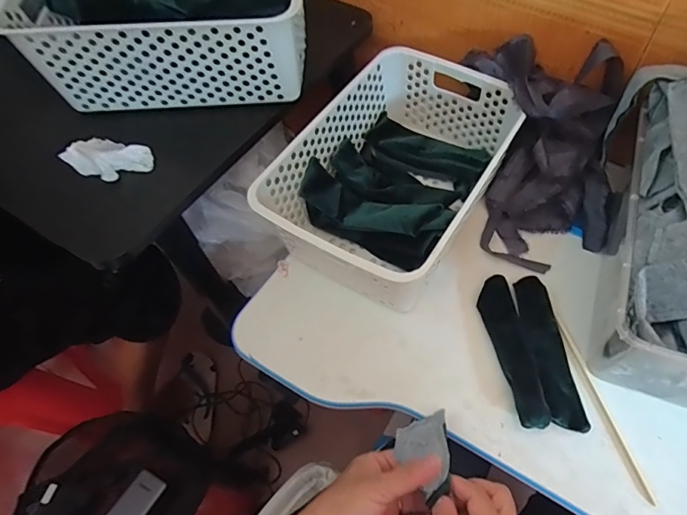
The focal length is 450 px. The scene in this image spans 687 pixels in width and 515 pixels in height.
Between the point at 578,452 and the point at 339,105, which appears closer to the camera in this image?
the point at 578,452

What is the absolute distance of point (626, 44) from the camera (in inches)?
19.41

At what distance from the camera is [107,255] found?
489mm

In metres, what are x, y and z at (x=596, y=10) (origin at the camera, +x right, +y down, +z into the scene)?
(0.297, -0.289, 0.496)

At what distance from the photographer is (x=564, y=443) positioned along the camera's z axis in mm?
416

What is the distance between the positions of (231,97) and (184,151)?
8.7 cm

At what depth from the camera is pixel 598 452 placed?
1.329 feet

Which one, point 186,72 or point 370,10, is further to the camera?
point 370,10

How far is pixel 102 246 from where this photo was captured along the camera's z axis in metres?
0.49

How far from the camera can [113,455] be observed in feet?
2.58

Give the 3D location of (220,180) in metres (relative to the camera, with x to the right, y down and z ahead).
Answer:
(-0.137, -0.089, 0.545)

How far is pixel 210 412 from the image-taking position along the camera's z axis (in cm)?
109.7

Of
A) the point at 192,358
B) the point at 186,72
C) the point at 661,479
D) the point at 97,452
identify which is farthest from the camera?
the point at 192,358

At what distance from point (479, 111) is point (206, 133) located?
1.138 ft

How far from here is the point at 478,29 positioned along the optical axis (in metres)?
0.60

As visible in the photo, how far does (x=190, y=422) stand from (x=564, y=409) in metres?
0.90

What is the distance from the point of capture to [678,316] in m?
0.35

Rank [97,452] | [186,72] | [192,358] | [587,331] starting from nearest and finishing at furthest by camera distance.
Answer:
[587,331]
[186,72]
[97,452]
[192,358]

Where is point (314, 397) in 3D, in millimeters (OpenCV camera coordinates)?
(-27, 145, 471)

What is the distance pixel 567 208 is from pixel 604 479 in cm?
31.4

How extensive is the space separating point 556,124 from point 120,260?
524 mm

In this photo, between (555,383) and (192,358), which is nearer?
(555,383)

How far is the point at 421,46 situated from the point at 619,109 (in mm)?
303
